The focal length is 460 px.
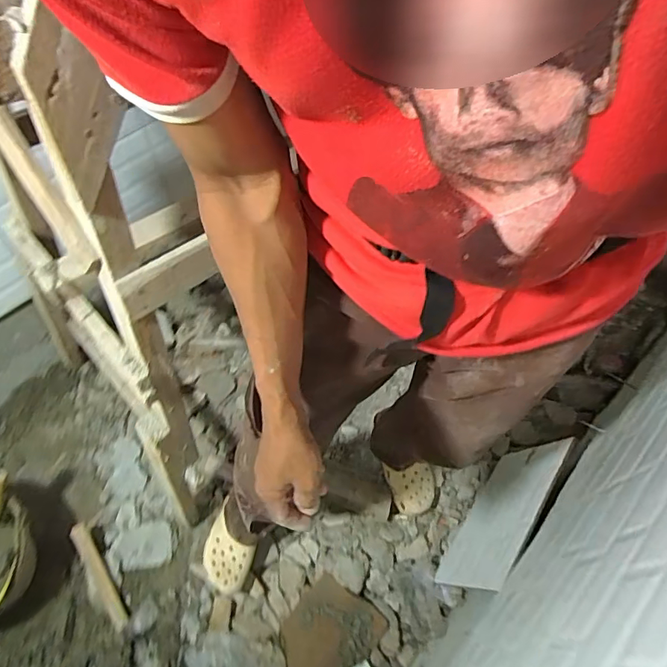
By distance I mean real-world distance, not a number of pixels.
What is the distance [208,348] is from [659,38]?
53.26 inches

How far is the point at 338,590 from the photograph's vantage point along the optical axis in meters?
1.06

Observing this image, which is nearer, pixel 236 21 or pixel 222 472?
pixel 236 21

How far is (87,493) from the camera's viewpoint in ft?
3.92

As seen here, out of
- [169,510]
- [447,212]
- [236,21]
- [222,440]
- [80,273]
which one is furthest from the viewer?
[222,440]

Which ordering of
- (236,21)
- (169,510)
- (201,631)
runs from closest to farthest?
(236,21) → (201,631) → (169,510)

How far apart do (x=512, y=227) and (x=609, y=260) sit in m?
0.16

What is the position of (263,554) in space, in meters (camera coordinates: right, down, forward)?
(-0.176, 0.535, 1.123)

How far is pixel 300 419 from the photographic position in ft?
1.54

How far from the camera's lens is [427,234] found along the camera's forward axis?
1.062 feet

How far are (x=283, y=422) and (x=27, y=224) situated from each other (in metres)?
0.63

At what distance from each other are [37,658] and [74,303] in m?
0.86

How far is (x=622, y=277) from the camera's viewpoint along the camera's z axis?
0.41m

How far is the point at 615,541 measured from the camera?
1.723 feet

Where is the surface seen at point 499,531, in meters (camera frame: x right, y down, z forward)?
(0.338, 0.414, 1.038)

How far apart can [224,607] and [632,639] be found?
0.92 meters

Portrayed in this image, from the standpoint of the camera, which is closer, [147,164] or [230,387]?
[147,164]

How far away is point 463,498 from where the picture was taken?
3.970 feet

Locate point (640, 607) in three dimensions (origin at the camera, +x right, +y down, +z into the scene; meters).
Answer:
(0.229, 0.207, 0.391)

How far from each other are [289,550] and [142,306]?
2.691 ft

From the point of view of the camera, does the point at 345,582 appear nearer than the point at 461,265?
No

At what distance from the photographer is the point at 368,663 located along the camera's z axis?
1.00 m

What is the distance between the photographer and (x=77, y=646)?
3.281 ft
